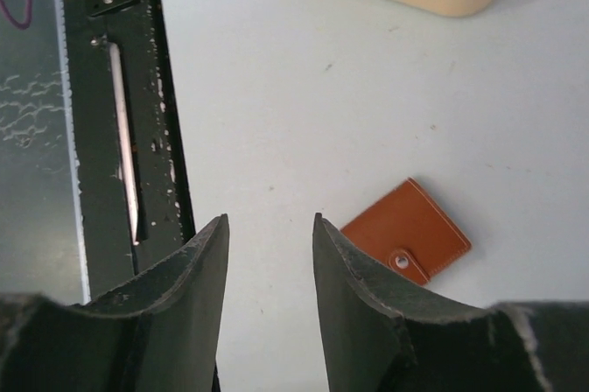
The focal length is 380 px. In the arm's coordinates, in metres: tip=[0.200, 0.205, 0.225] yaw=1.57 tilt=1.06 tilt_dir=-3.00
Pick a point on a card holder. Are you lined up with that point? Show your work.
Card holder: pixel (403, 230)
Spot straight below the gripper: (326, 233)
Offset right in the picture: about 0.067 m
Offset up in the picture: about 0.002 m
Picture right, in the arm's axes = (cos(yaw), sin(yaw)) = (cos(1.57), sin(1.57)) = (0.001, 1.000)
Picture up, in the arm's axes = (-sin(yaw), cos(yaw)) = (-1.000, 0.001)
Move = offset right * picture right + offset up * picture up = 0.067 * (0.001, 1.000) + 0.002 * (-1.000, 0.001) = (-0.002, 0.067) m
Goal = tip + move = (0.200, 0.205) + (-0.002, 0.067) = (0.198, 0.272) m
Distance to move = sqrt((-0.002)^2 + 0.067^2) = 0.067 m
Lined up (within 0.02 m)? 0.067 >= 0.02, so no
